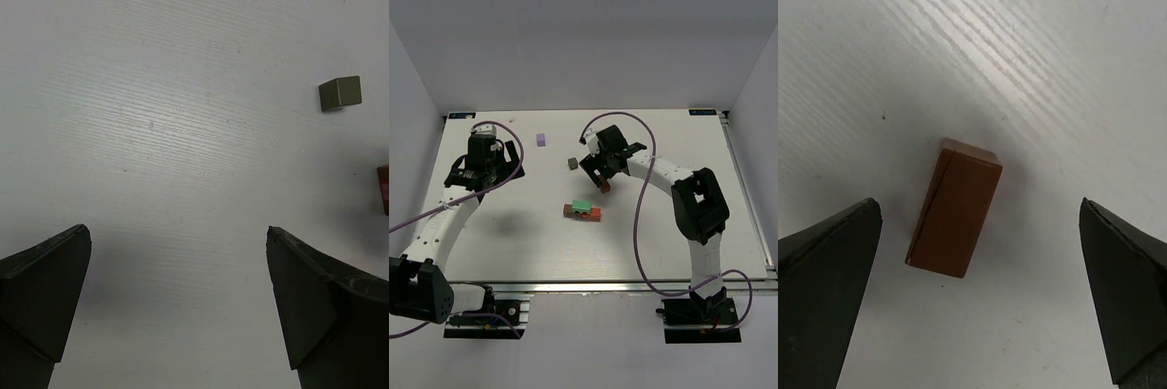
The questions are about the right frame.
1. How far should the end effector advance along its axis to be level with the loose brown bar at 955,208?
Roughly 1.1 cm ahead of the tips.
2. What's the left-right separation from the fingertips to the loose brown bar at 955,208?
Approximately 1.2 cm to the left.
